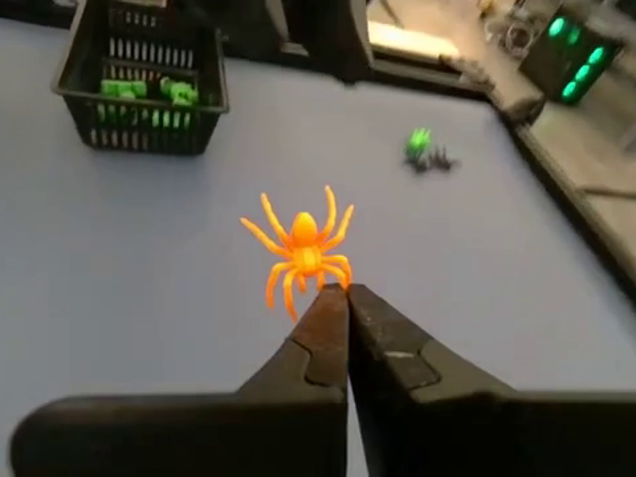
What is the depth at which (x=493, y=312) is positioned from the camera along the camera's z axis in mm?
318

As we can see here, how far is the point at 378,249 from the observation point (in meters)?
0.33

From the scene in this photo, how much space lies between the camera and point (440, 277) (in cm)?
32.6

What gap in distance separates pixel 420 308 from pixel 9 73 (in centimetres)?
37.2

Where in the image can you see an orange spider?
(302, 252)

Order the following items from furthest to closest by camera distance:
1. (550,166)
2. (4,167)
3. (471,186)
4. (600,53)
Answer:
(600,53), (550,166), (471,186), (4,167)

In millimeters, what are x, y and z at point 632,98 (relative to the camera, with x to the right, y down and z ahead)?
(2142, -952, 2990)

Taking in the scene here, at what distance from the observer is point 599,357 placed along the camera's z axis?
0.32 m

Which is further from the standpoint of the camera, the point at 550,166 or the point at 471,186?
the point at 550,166

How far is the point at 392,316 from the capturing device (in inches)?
3.37

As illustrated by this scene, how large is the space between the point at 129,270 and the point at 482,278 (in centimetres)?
25.6

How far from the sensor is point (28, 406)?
188mm

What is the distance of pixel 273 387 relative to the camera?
0.06 meters

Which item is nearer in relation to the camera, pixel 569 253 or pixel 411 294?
pixel 411 294

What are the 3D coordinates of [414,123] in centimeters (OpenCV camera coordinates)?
(10.4, -12.5, 47.2)

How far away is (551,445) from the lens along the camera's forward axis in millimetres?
36

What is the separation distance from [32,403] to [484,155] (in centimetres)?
44.8

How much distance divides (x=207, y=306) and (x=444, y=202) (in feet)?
0.78
